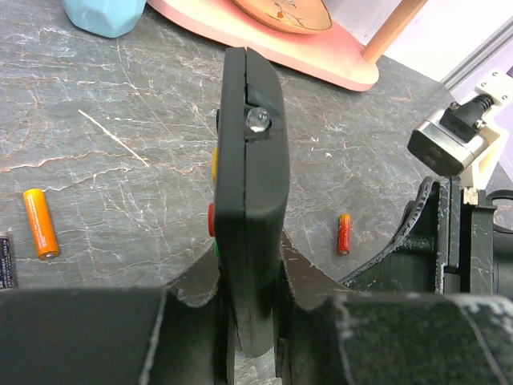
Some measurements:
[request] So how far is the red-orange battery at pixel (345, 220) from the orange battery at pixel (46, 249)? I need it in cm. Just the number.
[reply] 24.0
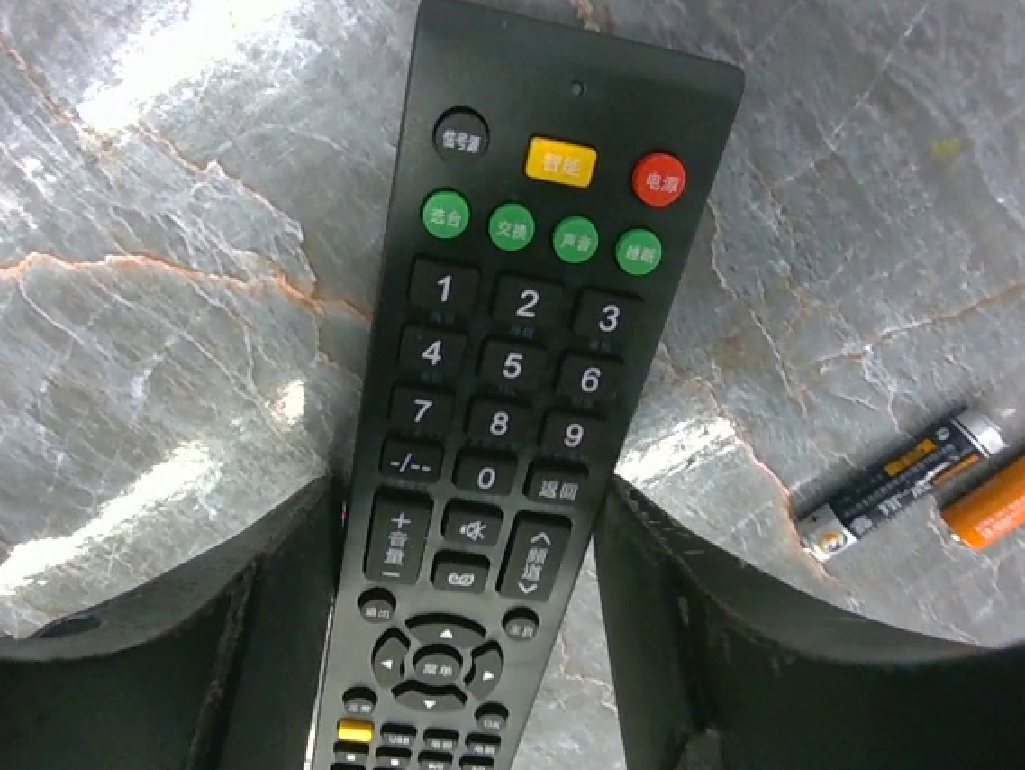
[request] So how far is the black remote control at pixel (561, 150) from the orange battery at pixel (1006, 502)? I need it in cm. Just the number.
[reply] 12.0
